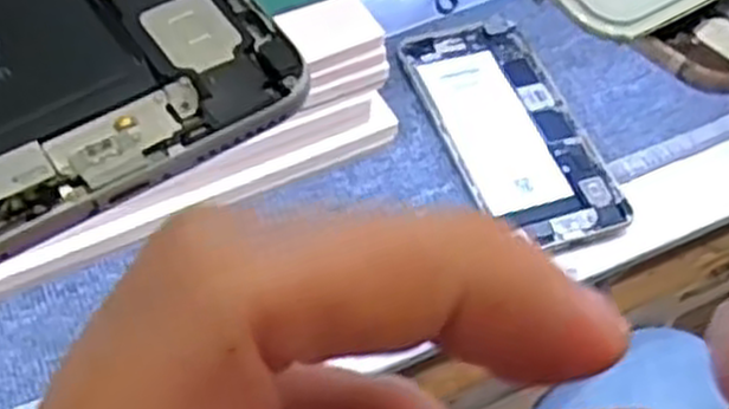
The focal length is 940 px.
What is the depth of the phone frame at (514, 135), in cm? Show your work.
Endpoints: (445, 30), (574, 245)
Real size ≈ 13.9 cm
Apparent size = sqrt((574 - 445)^2 + (245 - 30)^2) = 251 px
Depth = focal length * real size / apparent size = 940 * 13.9 / 251 = 52.1 cm
